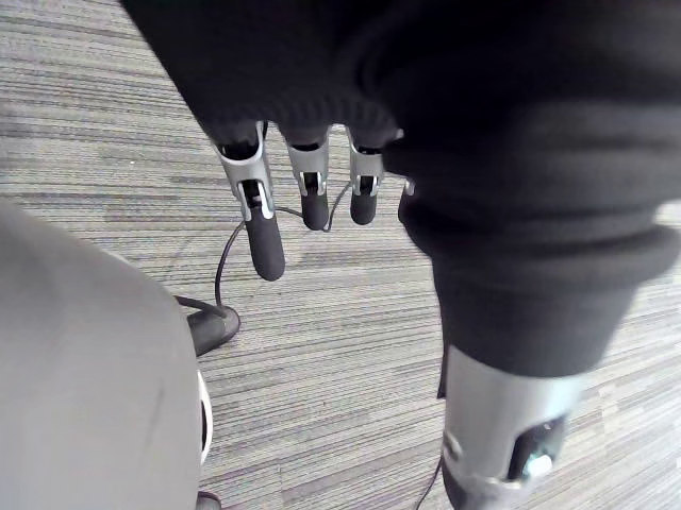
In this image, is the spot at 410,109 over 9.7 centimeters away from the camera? No
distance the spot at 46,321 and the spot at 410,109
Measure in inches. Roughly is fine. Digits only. 6
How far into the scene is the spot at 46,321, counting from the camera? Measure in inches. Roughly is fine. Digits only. 5
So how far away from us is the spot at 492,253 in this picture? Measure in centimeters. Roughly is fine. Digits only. 6
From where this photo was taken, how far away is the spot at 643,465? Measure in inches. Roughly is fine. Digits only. 41
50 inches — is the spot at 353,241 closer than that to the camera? Yes
